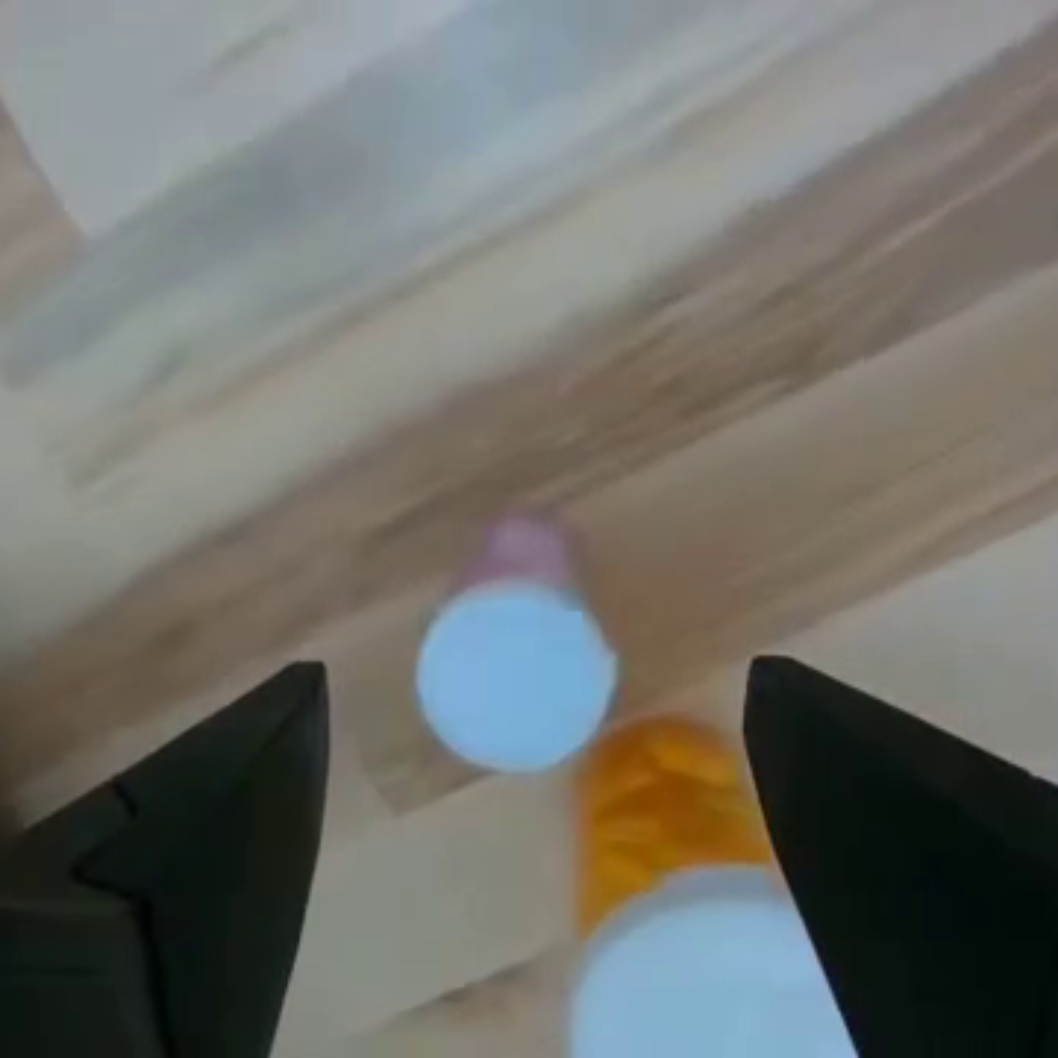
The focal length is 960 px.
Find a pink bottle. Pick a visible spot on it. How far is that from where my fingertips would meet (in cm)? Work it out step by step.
Where the fingertips would meet: pixel (538, 704), depth ≈ 11.0 cm
Pink bottle: pixel (512, 674), depth ≈ 13.1 cm
Forward = object depth - fingertip depth = 13.1 - 11.0 = 2.1 cm
Right of the fingertips ≈ -0.2 cm
Down from the fingertips ≈ 0.0 cm
Straight-line distance = sqrt(forward^2 + right^2 + down^2) = sqrt(2.1^2 + (-0.2)^2 + 0.0^2) = 2.1 cm
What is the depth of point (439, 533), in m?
0.187
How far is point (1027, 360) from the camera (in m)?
0.171
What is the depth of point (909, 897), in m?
0.074
